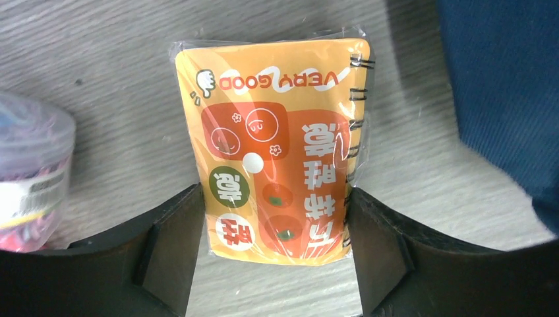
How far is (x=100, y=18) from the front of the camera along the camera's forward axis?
0.124m

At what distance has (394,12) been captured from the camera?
12.6cm

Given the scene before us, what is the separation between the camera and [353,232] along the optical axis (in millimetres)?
130

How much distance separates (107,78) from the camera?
0.134 metres

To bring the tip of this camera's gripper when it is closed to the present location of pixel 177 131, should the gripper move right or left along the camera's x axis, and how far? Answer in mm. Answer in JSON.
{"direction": "left", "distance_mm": 48}

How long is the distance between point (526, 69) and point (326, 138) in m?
0.065

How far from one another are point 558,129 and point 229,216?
12.4 cm

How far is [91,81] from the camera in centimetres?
13.4

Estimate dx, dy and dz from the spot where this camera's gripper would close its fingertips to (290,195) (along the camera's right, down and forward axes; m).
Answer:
(0.008, -0.002, -0.021)

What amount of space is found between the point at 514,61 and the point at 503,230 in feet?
0.427

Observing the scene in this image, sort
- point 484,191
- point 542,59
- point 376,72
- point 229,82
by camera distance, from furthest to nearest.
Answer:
1. point 484,191
2. point 376,72
3. point 229,82
4. point 542,59

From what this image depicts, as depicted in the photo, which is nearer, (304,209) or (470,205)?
(304,209)

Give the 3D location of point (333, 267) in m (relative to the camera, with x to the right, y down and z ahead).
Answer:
(0.034, 0.068, 0.177)

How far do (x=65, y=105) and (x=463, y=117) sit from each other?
0.577ft

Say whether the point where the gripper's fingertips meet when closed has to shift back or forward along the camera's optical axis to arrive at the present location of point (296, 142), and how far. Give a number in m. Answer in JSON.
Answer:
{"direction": "back", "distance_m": 0.030}

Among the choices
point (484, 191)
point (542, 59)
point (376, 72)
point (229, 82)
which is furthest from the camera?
point (484, 191)

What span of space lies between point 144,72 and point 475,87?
13.6 cm

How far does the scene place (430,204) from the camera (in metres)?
0.162

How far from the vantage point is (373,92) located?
13.8 cm

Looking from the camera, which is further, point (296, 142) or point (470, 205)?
point (470, 205)

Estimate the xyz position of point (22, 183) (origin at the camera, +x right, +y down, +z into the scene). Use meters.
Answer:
(-0.097, 0.009, 0.106)

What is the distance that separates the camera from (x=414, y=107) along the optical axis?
0.464 feet

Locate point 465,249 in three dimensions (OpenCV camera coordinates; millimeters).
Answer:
(47, 23, 71)

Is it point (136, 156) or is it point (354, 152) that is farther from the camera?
point (136, 156)

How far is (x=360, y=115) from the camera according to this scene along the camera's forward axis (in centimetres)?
11.6

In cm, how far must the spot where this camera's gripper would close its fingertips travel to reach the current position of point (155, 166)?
6.4
